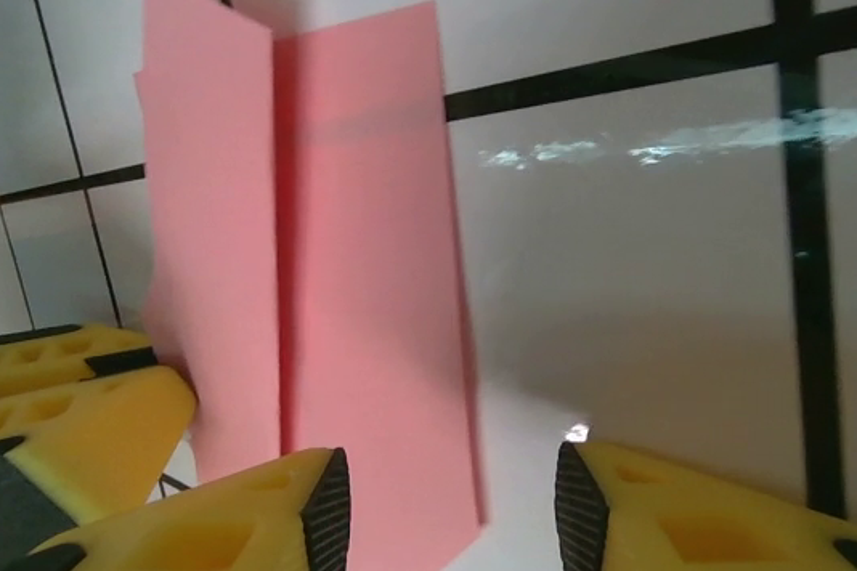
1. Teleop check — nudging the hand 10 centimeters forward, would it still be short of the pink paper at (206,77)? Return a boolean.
False
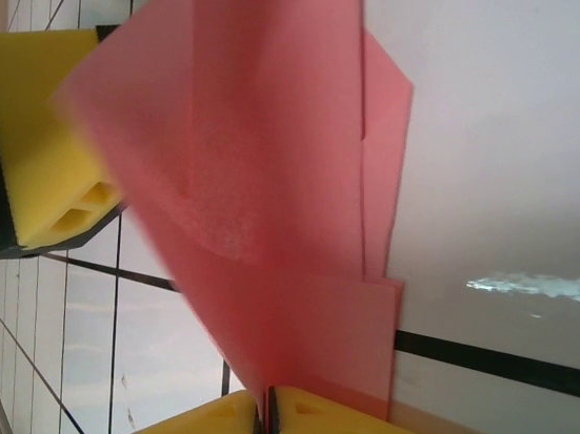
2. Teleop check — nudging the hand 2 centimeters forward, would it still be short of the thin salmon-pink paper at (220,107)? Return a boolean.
True
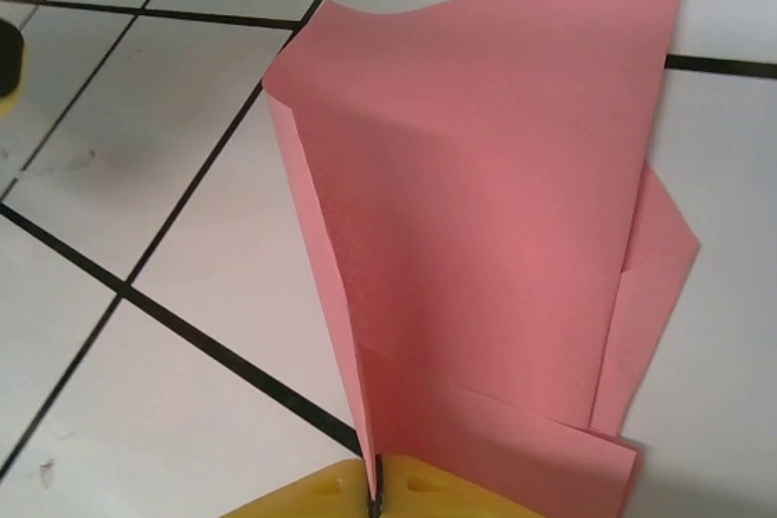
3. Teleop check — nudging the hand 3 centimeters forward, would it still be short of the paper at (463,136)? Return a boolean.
True
